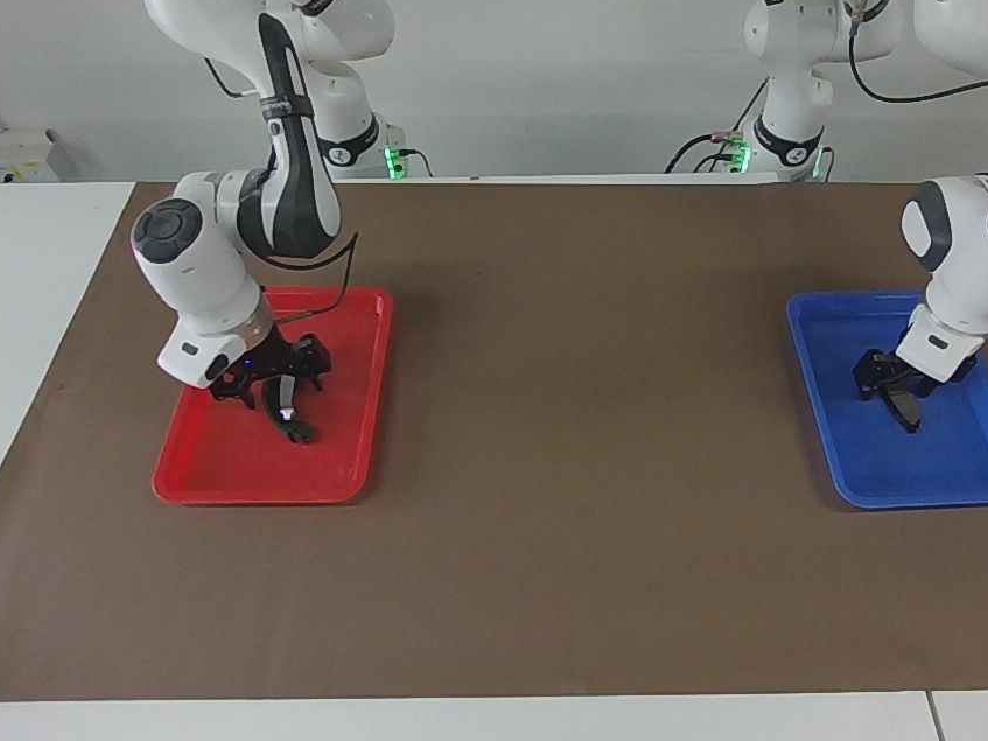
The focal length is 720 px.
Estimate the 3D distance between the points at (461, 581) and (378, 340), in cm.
36.5
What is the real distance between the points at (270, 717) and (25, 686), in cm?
27.1
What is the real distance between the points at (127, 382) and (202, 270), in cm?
40.2
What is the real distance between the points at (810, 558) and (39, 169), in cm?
206.1
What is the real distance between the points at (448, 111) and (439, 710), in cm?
148.1
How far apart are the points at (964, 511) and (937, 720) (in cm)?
25.5
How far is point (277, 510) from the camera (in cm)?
89.6
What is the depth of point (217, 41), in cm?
73.4
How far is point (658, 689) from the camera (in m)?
0.787
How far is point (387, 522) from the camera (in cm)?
89.4
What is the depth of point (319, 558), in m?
0.866
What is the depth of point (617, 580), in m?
0.858
